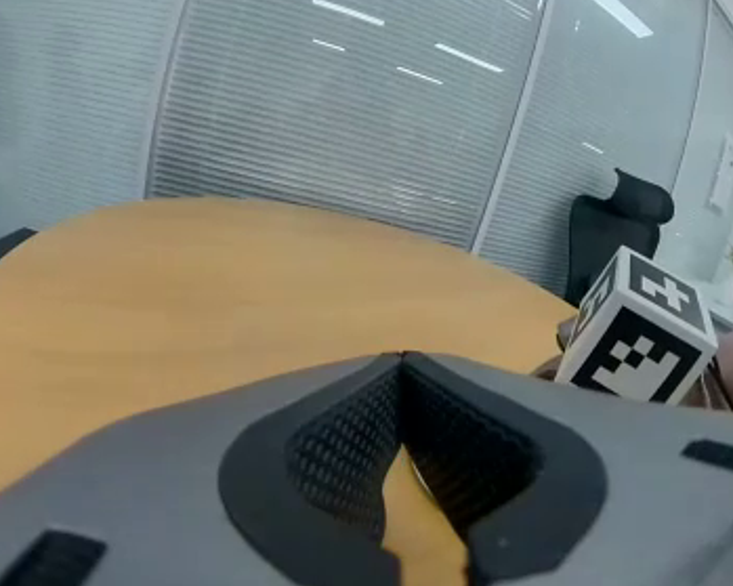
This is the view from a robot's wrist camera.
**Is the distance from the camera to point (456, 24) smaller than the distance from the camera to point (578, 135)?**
Yep.

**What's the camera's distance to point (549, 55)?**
Somewhere near 30.4 inches.

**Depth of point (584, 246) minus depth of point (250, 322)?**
It's 26.8 inches farther away.

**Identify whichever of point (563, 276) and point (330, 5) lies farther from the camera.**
I think point (563, 276).

